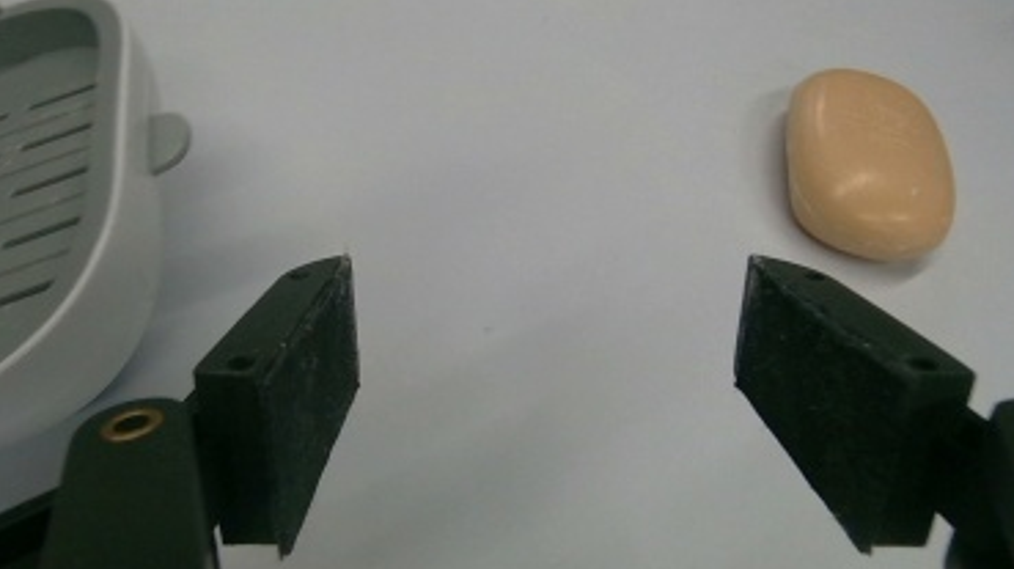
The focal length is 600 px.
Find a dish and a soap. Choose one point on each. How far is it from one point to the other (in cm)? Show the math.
Dish: pixel (17, 191), depth ≈ 14.4 cm
Soap: pixel (869, 163), depth ≈ 20.5 cm
Difference in the image plane ≈ 24.8 cm
Depth difference = 20.5 − 14.4 = 6.1 cm
Straight-line distance = √(difference in the image plane² + depth difference²) = √(24.8² + 6.1²) = 25.5 cm
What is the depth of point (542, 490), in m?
0.149
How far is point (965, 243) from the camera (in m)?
0.217
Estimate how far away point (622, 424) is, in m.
0.162
